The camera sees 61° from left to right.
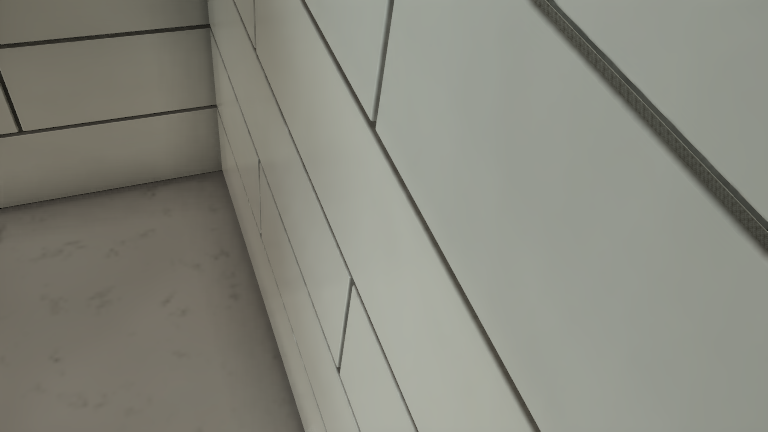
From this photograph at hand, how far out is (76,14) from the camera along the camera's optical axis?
0.437 meters

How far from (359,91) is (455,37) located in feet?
0.219

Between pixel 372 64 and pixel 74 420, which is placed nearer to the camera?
pixel 372 64

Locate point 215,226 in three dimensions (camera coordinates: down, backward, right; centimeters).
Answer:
(0.9, -54.8, -14.1)

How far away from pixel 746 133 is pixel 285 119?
246mm

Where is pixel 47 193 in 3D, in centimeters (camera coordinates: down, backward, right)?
(-1.9, -53.7, -27.7)

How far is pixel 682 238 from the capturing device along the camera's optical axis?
8.8cm

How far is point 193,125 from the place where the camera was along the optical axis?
541mm

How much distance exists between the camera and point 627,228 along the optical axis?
9.8 centimetres

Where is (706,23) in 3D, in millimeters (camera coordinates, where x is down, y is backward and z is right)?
(-23, -78, 38)

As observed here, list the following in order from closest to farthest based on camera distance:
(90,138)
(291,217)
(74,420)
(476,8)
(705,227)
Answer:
(705,227), (476,8), (291,217), (74,420), (90,138)

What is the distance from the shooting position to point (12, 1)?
416 mm

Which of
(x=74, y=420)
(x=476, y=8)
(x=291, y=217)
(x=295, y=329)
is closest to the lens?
(x=476, y=8)

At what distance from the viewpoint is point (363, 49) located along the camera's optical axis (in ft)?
0.618

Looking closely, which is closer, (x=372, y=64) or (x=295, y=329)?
(x=372, y=64)

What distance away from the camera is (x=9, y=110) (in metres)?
0.471

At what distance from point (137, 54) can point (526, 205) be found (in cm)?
42.4

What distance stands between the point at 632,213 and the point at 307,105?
18.3 cm

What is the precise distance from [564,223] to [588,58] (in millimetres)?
28

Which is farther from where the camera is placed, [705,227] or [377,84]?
[377,84]

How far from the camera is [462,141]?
14.2 cm

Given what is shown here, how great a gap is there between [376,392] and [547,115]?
16.5cm

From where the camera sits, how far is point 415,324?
0.634 feet
